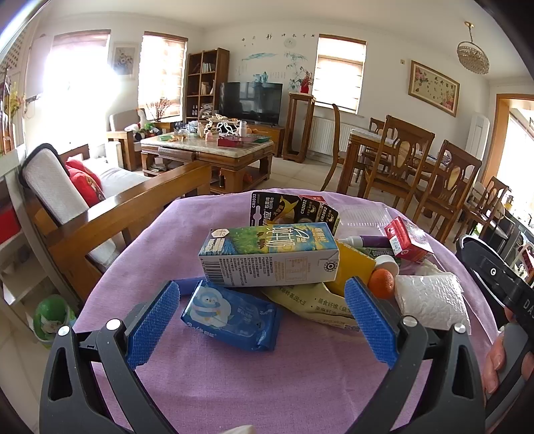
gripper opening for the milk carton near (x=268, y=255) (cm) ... 5.5
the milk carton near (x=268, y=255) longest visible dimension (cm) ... 11.3
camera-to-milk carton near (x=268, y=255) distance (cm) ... 15.8
